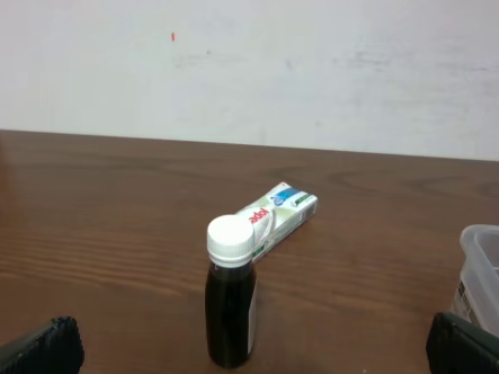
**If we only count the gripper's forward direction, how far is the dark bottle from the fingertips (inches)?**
The gripper's remaining advance to be level with the dark bottle is 4.7 in.

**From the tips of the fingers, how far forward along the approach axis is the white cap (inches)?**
For the fingertips to be even with the white cap, the arm must advance 5.2 in.

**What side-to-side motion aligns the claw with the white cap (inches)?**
Taken left-right from the claw, the white cap is located 0.4 in to the left.

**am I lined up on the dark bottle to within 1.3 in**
no

